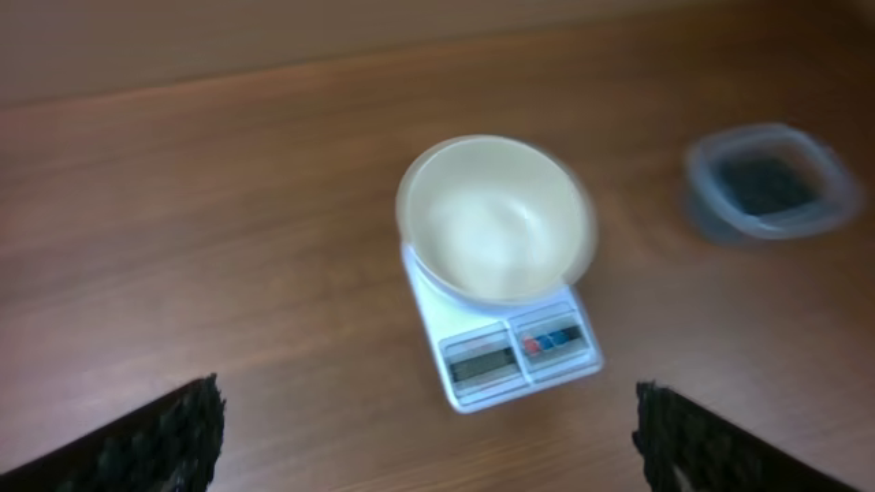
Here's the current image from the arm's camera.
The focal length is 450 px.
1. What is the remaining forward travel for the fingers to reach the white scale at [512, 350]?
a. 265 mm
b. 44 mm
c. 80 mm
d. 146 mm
a.
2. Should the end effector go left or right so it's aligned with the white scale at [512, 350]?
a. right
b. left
a.
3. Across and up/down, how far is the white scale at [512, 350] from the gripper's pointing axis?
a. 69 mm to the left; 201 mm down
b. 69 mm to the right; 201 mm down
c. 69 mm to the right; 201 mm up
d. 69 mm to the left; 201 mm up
b.
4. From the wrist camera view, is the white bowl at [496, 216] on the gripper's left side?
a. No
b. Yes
a.
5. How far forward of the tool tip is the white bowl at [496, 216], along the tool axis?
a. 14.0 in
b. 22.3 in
a.
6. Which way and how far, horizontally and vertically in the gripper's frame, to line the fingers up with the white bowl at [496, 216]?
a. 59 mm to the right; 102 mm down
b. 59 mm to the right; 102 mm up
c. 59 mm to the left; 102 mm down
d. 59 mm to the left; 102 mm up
a.
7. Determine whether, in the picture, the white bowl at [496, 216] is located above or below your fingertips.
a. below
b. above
b.
